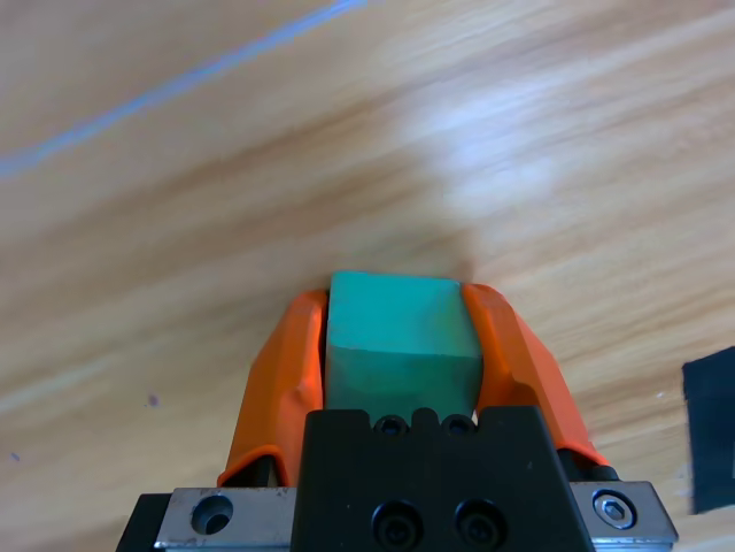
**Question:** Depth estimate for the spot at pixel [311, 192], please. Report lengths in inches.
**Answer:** 5

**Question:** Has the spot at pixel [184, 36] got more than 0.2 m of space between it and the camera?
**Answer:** nope

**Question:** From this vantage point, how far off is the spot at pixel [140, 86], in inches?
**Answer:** 5

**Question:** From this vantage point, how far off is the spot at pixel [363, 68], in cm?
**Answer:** 11

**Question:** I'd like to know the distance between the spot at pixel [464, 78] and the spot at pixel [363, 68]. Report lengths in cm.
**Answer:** 3

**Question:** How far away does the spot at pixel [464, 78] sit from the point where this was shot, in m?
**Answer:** 0.12

